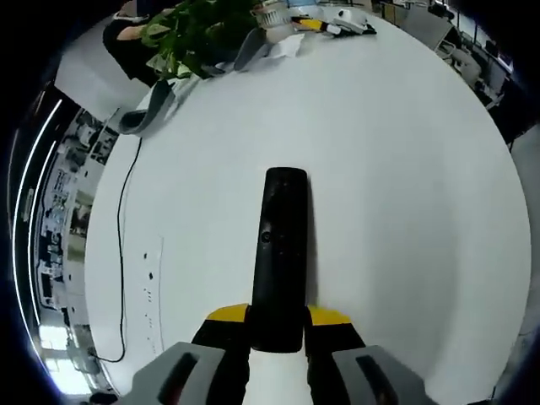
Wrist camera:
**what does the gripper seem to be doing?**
picking up or placing a remote

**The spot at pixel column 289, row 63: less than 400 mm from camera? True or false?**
true

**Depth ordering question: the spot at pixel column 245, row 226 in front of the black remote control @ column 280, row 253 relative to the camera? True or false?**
false

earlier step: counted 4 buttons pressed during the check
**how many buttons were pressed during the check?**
4 buttons

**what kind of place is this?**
an indoor room, likely an office or lab

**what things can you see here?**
there's a black remote, gripper fingers with yellow parts, a white table, a green plant, a thin black cable and some clutter at the back.

